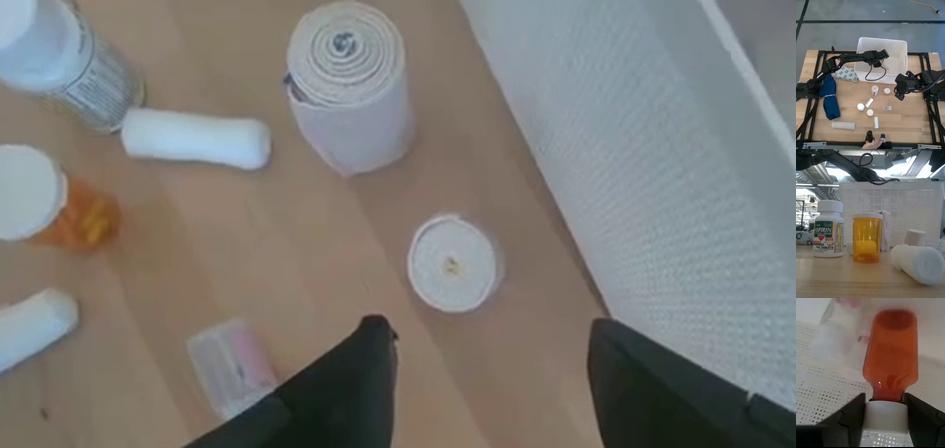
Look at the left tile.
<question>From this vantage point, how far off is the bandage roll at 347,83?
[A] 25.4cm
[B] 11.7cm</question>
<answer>[A] 25.4cm</answer>
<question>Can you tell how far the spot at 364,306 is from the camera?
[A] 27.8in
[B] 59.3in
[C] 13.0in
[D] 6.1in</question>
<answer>[C] 13.0in</answer>
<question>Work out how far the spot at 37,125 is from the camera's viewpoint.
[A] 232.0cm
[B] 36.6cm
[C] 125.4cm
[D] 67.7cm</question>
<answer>[B] 36.6cm</answer>
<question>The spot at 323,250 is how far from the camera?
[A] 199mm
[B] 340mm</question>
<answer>[B] 340mm</answer>
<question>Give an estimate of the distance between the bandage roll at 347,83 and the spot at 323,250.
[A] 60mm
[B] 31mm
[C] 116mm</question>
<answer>[C] 116mm</answer>
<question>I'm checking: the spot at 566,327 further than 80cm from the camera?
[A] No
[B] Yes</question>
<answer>[A] No</answer>
